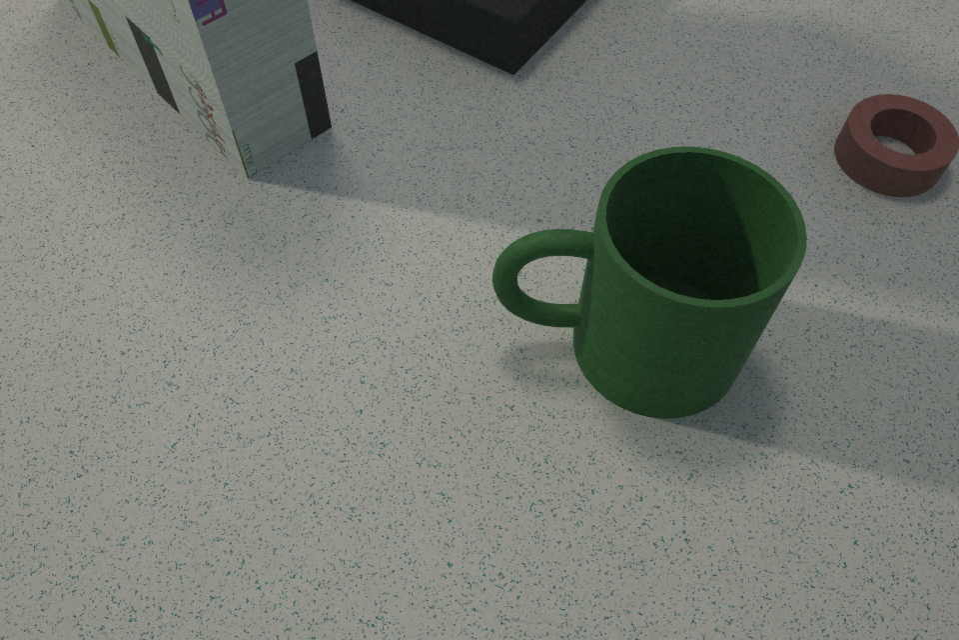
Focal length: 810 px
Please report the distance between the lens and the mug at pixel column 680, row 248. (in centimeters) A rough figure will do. 35 cm
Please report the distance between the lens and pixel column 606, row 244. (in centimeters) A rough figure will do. 28 cm
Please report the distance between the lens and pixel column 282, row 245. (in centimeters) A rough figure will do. 39 cm
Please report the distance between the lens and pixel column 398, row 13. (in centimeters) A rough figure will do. 47 cm
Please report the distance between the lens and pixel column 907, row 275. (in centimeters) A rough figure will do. 38 cm
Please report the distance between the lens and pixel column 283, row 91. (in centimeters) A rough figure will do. 39 cm
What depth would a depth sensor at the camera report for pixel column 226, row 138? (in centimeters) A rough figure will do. 39 cm
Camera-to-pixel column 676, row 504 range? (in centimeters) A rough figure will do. 32 cm
